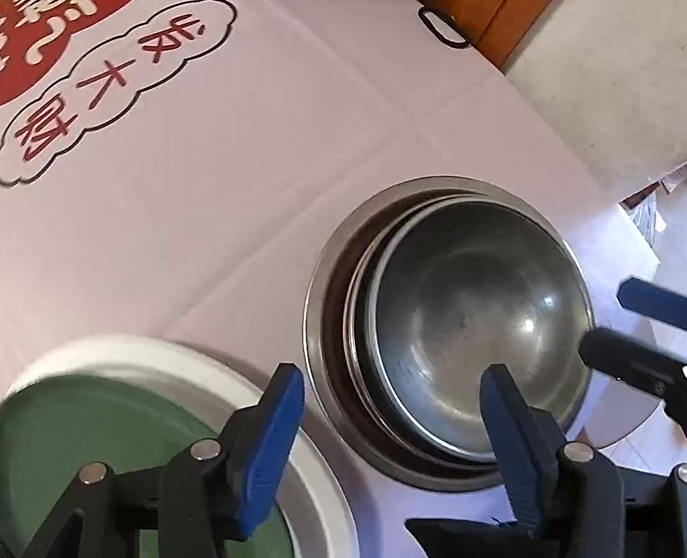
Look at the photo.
### At what distance from the camera does the white dish at column 338, row 522 appear? (in cm)
17.4

### At what distance from the camera does the point at column 359, row 252 appear? (in cm)
16.3

### At what distance from the camera does the pale printed tablecloth at column 233, row 144 appear? (in cm)
23.0

### At what distance from the camera does the point at column 64, row 111 appear? (in cm)
21.8

### At what distance from the camera does the point at column 439, row 93 appear? (in cm)
26.3

